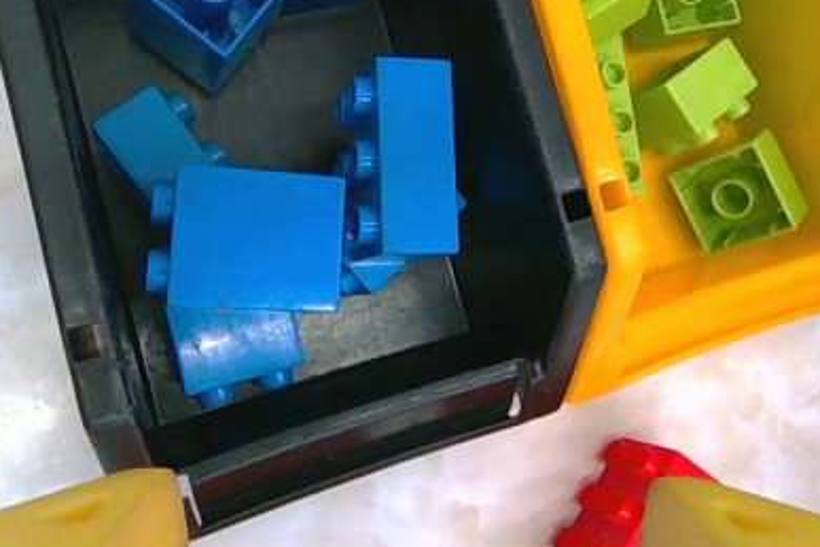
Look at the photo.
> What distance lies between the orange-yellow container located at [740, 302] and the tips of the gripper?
0.187 metres
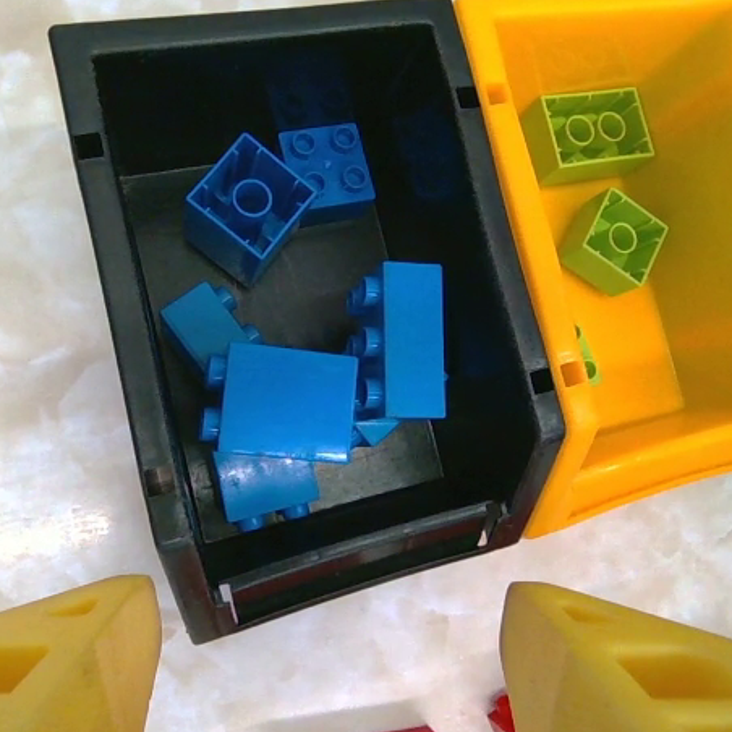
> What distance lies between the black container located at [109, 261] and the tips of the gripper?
0.111 metres
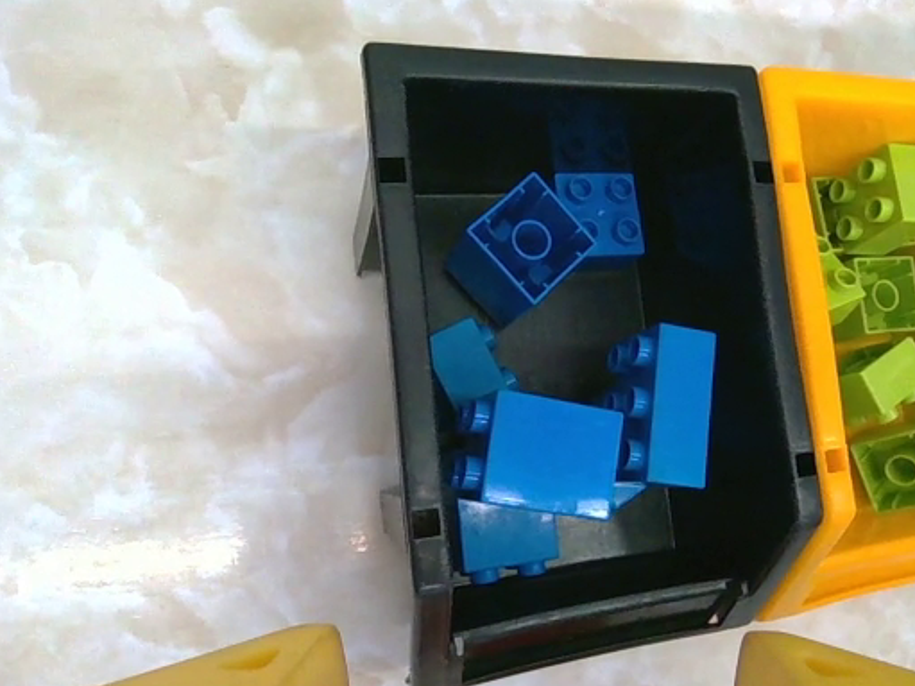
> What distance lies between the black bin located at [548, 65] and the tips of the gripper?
0.166 metres
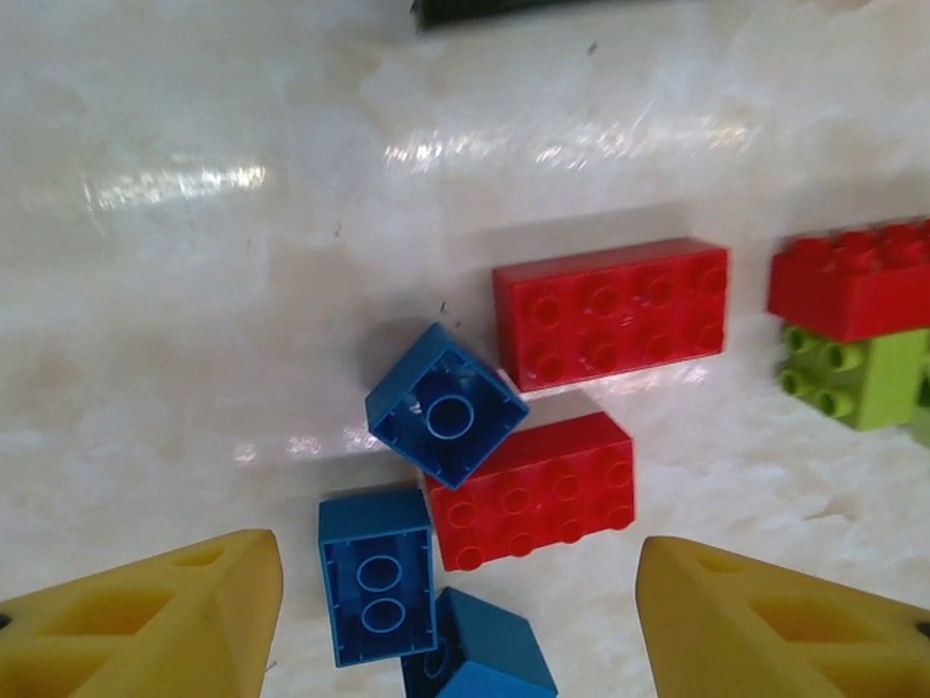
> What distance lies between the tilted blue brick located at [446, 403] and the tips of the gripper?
0.068 metres
